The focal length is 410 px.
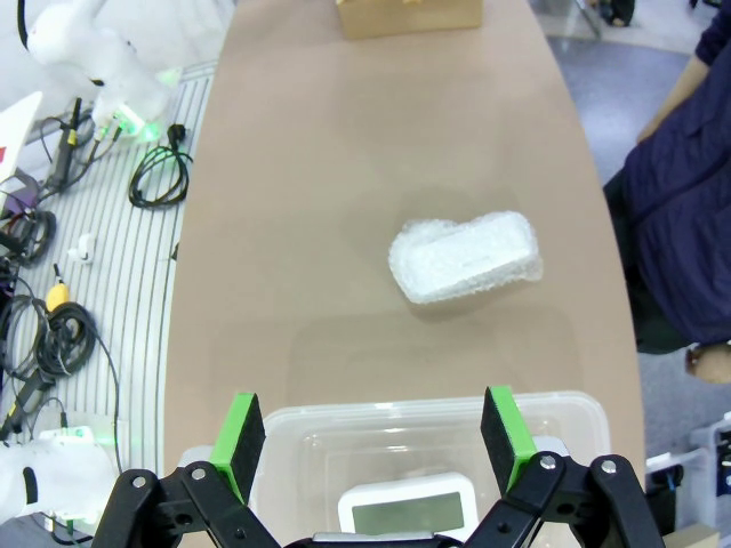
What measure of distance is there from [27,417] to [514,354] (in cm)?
91.5

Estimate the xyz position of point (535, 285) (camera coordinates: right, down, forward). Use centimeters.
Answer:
(20.3, 0.4, 47.3)

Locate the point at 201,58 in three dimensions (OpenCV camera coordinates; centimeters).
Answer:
(-85.9, -117.0, 183.7)

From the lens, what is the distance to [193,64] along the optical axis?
6.095 ft

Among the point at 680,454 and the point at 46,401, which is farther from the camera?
the point at 680,454

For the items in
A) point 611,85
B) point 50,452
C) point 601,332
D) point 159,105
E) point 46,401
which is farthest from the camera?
point 611,85

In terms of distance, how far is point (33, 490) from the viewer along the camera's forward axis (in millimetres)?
400

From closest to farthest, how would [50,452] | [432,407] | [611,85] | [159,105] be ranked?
[432,407], [50,452], [159,105], [611,85]

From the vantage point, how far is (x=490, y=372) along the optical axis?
0.448 meters

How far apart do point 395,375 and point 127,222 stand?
0.641 meters

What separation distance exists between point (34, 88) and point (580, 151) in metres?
2.662

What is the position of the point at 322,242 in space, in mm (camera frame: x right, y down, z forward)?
(-55, -51, 526)

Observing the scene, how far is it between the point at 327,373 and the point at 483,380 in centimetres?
17.9

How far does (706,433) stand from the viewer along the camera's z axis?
1.038 meters

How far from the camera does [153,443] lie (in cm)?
60.4

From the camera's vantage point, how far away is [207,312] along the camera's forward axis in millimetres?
519

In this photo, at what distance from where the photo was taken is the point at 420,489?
1.225 ft

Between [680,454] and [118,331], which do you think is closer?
[118,331]

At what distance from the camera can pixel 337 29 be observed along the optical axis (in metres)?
0.660

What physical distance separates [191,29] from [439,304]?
1.950 meters

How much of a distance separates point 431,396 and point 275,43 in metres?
0.654

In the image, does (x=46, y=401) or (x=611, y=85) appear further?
(x=611, y=85)

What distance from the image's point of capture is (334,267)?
513 millimetres
